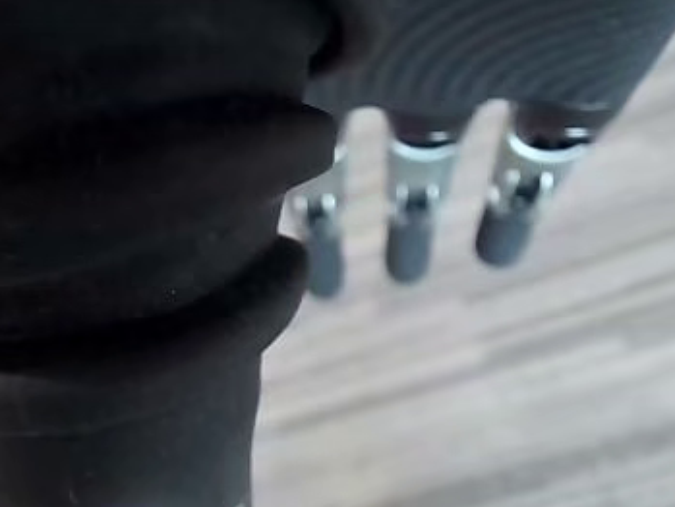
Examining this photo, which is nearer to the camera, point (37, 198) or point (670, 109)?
point (37, 198)

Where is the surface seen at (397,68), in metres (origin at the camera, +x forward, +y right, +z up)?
(0.100, 0.010, 0.030)

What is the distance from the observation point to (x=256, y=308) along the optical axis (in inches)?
2.91

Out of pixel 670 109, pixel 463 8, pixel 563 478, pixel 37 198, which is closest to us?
pixel 37 198

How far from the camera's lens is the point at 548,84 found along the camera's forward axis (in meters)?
0.104

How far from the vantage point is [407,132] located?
0.435 feet

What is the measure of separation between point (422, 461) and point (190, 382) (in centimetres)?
53.2

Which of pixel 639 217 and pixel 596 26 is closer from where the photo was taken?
pixel 596 26

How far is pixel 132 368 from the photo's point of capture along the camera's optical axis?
0.213ft

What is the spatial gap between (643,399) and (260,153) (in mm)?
602

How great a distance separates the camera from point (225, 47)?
6.2cm

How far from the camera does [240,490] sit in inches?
3.53

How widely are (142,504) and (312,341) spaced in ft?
1.887

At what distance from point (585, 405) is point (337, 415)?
247 mm

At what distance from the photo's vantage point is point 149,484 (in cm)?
7.5

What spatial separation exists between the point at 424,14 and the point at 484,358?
55.4 centimetres

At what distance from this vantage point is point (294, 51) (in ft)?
0.226

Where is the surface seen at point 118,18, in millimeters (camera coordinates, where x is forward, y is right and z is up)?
(54, -20, 21)

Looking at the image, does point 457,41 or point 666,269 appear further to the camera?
point 666,269

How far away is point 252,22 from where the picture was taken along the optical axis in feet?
0.204

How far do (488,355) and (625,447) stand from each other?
153 millimetres

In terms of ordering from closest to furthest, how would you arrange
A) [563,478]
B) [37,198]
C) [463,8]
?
1. [37,198]
2. [463,8]
3. [563,478]

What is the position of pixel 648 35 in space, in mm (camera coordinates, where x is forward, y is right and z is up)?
(98, 50, 34)
